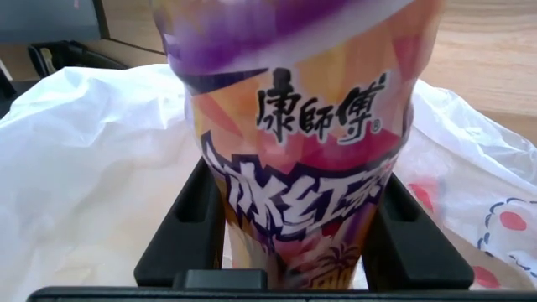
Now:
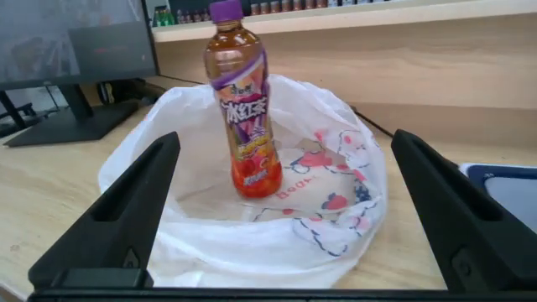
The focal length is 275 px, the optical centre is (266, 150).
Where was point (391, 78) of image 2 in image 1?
[516, 68]
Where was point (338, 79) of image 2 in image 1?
hidden
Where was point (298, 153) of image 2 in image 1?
hidden
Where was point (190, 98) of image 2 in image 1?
[116, 104]
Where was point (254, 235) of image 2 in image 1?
out of view
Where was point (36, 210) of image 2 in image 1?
out of view
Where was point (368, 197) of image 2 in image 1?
out of view
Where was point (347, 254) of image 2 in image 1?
out of view
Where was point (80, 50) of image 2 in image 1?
out of view
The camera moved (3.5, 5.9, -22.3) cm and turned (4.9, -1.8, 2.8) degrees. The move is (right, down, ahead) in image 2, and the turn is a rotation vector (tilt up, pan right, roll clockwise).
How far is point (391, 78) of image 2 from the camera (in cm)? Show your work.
Same point in image 1: (516, 68)
Lens distortion: small
Without the rotation = (516, 68) rotated by (-4.9, 1.8, -2.8) degrees = (522, 79)
Disparity in x = 522 - 391 = 131 px
Pixels from centre = 522 - 266 = 256 px
Depth = (focal length · move right - pixels from centre · move ahead) / disparity = (275 · 3.5 - 256 · (-22.3)) / 131 = (962.5 - (-5708.8)) / 131 = 6671.3 / 131 = 50.9 cm
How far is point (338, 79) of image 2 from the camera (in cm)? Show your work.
Same point in image 1: hidden, so can't triangulate
Estimated depth ≈ 54.7 cm
